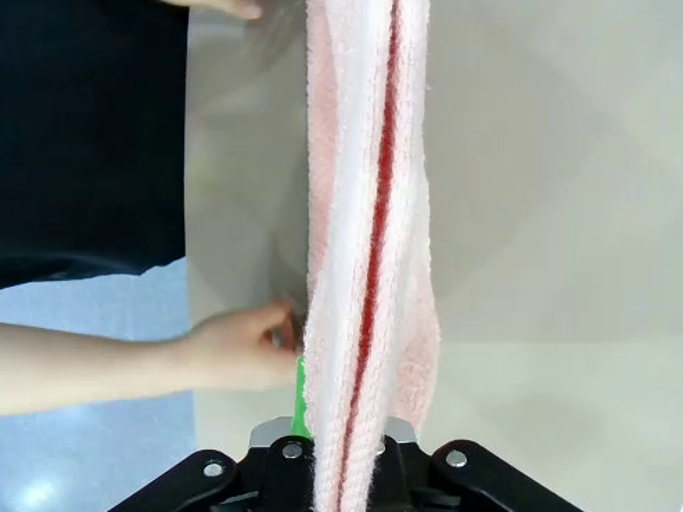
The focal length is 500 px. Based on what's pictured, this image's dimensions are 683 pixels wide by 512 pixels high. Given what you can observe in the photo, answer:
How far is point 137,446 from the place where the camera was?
1769 mm

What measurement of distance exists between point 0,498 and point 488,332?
2998 mm

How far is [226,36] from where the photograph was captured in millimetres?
527

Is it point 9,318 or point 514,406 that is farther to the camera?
point 9,318

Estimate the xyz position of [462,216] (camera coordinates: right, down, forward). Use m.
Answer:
(0.116, -0.038, 0.474)

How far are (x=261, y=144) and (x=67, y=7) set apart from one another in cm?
25.5

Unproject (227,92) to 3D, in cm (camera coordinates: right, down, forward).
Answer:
(-12.7, -18.4, 53.4)

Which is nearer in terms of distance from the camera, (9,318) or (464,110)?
(464,110)

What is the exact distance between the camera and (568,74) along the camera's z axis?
428mm

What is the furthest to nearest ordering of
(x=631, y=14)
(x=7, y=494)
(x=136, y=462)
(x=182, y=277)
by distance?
(x=7, y=494)
(x=136, y=462)
(x=182, y=277)
(x=631, y=14)

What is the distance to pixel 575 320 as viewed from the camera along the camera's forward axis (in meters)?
0.451

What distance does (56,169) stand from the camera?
426 millimetres

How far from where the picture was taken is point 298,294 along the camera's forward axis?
531mm

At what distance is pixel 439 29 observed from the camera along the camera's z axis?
1.505 feet

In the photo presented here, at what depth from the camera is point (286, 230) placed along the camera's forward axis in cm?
52.9

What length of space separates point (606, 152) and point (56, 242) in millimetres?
545

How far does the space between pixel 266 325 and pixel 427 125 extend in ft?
0.819
